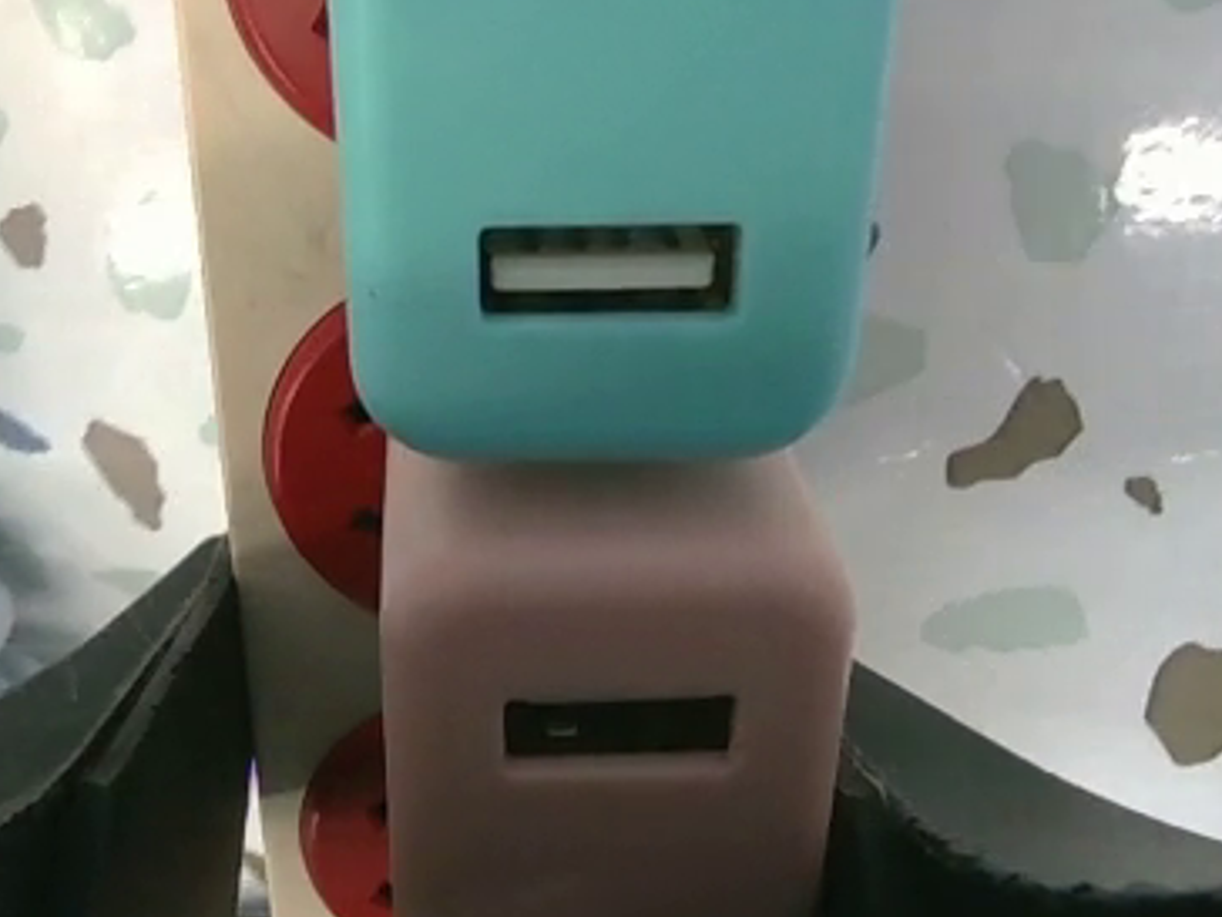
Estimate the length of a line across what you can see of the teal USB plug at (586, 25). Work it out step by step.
True size ≈ 3.0 cm
Edges: (330, 25), (891, 25)
Size in pixels = 891 − 330 = 561 px
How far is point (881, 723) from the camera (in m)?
0.09
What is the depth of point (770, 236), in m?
0.07
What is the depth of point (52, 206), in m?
0.20
